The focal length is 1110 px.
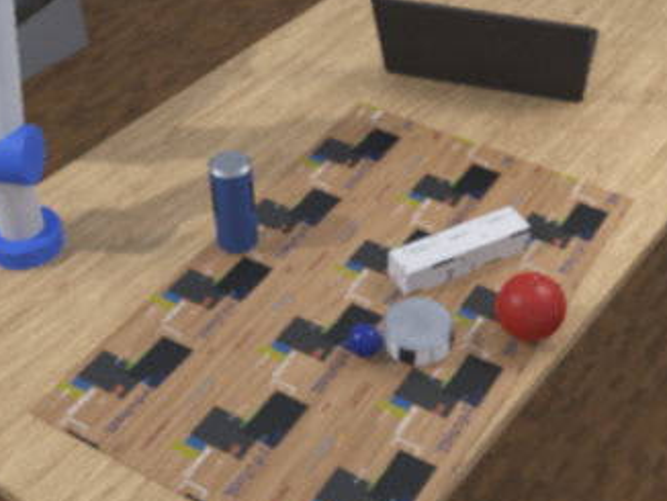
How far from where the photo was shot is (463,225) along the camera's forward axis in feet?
4.62

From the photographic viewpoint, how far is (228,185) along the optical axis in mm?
1355

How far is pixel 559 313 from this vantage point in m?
1.27

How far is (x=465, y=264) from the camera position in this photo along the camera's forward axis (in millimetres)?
1390

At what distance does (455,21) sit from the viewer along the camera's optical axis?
1.56 metres

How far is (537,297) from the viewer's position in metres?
1.26

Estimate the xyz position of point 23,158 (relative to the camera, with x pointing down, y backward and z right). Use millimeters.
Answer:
(-108, -1327, -362)

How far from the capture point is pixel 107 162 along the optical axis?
1.59 meters

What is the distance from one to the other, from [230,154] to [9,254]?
303 mm

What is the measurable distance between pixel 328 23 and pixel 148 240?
0.58m

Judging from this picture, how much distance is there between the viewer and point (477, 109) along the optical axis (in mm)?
1670

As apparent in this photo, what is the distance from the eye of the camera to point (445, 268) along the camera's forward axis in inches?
54.16

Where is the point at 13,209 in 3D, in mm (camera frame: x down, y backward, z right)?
(-50, -1385, -390)

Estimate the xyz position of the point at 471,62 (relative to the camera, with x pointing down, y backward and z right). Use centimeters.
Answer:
(-28.2, -165.0, 20.7)
